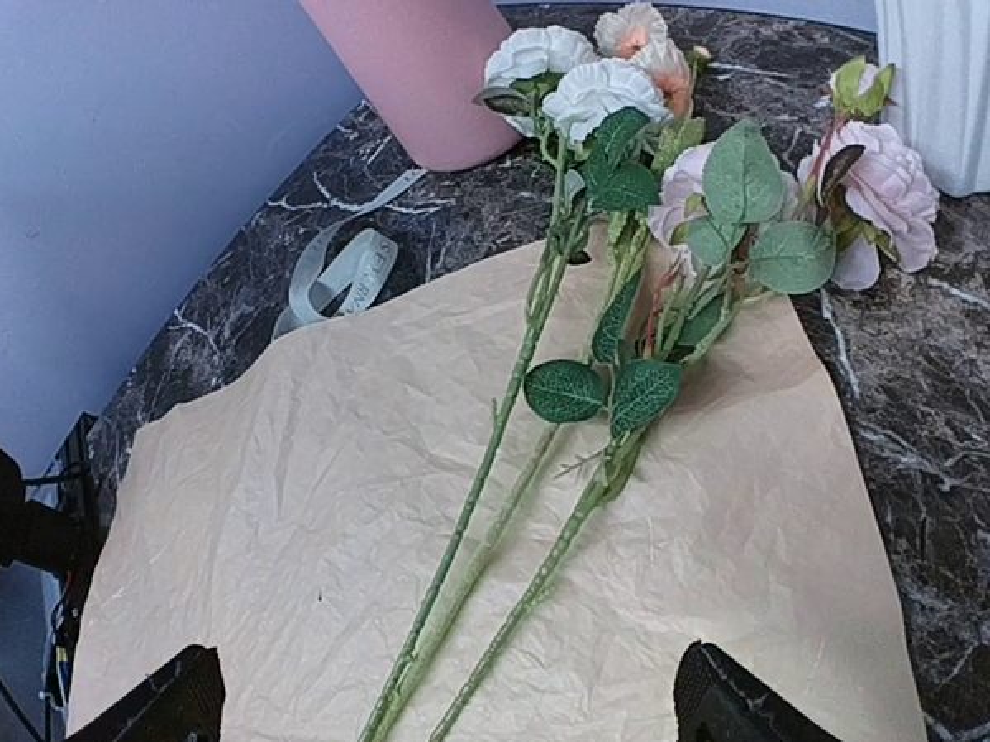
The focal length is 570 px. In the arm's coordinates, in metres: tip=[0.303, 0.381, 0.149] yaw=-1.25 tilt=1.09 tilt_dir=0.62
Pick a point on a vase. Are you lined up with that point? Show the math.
Vase: at (414, 53)
Going straight down, the gripper lands at: (622, 692)
Gap right in the picture ≈ -0.042 m
Gap up in the picture ≈ 0.349 m
Picture right, in the arm's axes = (cos(yaw), sin(yaw)) = (cos(-1.25), sin(-1.25)) = (0.315, -0.949)
Picture up, in the arm's axes = (-sin(yaw), cos(yaw)) = (0.949, 0.315)
Move = gap right × picture right + gap up × picture up = -0.042 × (0.315, -0.949) + 0.349 × (0.949, 0.315) = (0.318, 0.150) m
Target = tip + move = (0.303, 0.381) + (0.318, 0.150) = (0.621, 0.531) m
Distance to move = √(0.318² + 0.150²) = 0.352 m
Lined up (within 0.02 m)? 0.352 ≥ 0.02, so no
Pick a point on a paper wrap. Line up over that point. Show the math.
Paper wrap: at (288, 504)
Going straight down, the gripper lands at: (622, 692)
Gap right in the picture ≈ -0.192 m
Gap up in the picture ≈ 0.117 m
Picture right, in the arm's axes = (cos(yaw), sin(yaw)) = (cos(-1.25), sin(-1.25)) = (0.315, -0.949)
Picture up, in the arm's axes = (-sin(yaw), cos(yaw)) = (0.949, 0.315)
Move = gap right × picture right + gap up × picture up = -0.192 × (0.315, -0.949) + 0.117 × (0.949, 0.315) = (0.051, 0.219) m
Target = tip + move = (0.303, 0.381) + (0.051, 0.219) = (0.354, 0.600) m
Distance to move = √(0.051² + 0.219²) = 0.225 m
Lined up before the move (within 0.02 m)? 0.225 ≥ 0.02, so no
